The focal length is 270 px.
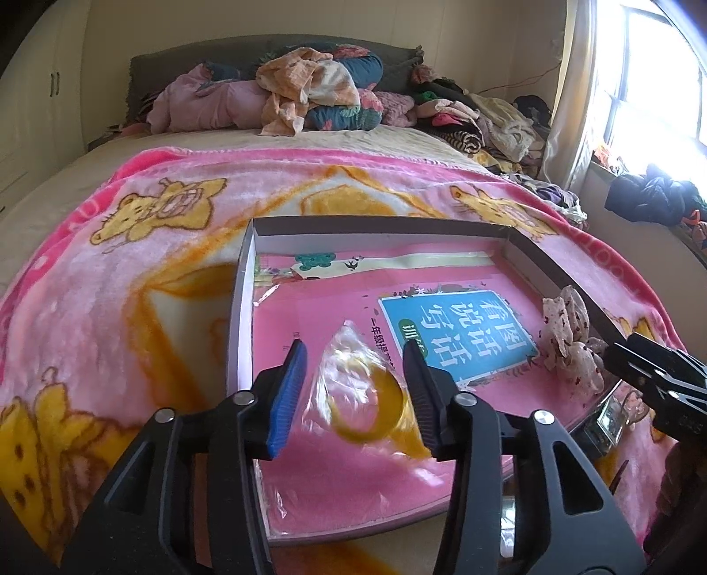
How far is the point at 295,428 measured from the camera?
0.122 metres

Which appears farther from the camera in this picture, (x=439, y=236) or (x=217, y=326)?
(x=439, y=236)

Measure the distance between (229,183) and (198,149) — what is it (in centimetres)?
47.0

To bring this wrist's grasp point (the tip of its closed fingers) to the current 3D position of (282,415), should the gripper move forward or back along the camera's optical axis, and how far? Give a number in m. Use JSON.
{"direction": "back", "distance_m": 0.055}

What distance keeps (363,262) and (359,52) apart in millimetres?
1291

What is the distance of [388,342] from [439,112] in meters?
1.571

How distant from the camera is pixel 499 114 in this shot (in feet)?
4.320

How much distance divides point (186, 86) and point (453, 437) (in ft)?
5.831

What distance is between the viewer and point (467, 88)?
1.729 metres

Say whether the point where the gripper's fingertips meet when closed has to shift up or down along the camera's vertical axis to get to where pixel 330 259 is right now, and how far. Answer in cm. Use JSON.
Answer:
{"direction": "up", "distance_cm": 5.5}

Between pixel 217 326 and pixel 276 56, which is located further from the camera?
pixel 276 56

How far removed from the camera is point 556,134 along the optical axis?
1193 millimetres

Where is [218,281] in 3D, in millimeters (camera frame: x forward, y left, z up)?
(205, 110, 0)

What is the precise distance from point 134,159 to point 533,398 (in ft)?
2.401

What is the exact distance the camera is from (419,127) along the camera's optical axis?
1.435 meters

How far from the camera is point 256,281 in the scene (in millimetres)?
212

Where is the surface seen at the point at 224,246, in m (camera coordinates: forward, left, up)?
(0.246, 0.126, 0.035)

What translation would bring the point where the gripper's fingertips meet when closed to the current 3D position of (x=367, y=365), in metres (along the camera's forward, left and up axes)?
(0.016, -0.009, -0.012)

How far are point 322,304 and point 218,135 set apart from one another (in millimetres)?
954

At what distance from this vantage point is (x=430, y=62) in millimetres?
1588

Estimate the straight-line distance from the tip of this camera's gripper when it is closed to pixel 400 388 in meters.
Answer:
0.038

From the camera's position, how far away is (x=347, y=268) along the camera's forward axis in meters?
0.241

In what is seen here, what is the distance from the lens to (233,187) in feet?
1.163

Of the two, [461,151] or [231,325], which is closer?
[231,325]

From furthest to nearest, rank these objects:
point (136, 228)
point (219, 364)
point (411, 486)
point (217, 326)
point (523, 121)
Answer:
1. point (523, 121)
2. point (136, 228)
3. point (217, 326)
4. point (219, 364)
5. point (411, 486)

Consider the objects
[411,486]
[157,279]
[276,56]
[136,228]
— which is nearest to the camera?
[411,486]

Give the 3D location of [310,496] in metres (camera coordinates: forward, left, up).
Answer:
(0.097, 0.020, -0.100)
